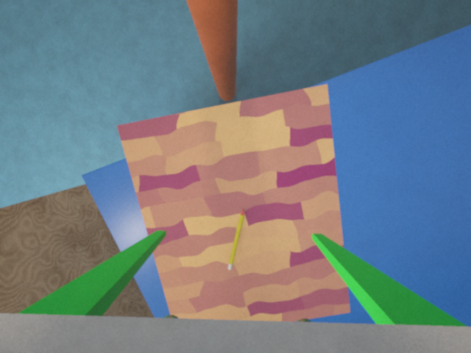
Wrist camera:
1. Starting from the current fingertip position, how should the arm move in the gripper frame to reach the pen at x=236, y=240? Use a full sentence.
Using the gripper's own axes, the move from the fingertips to the pen at x=236, y=240 is 0.2 in to the left, 3.8 in down and 7.5 in forward.
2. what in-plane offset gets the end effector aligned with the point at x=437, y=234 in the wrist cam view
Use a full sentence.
Depth aside, aligning with the point at x=437, y=234 needs a move of 13.9 in to the right and 3.6 in down.
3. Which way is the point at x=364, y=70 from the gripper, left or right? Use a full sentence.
The side of the gripper that the point at x=364, y=70 is on is the right.
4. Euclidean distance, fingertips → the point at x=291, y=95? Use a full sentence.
The distance from the fingertips to the point at x=291, y=95 is 10.0 in.
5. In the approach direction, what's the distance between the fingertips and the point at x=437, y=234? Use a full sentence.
The point at x=437, y=234 lies ahead of the gripper tips, along the gripper axis, by 8.1 in.
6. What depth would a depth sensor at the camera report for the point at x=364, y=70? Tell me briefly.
The point at x=364, y=70 sits 12.0 in from the camera.
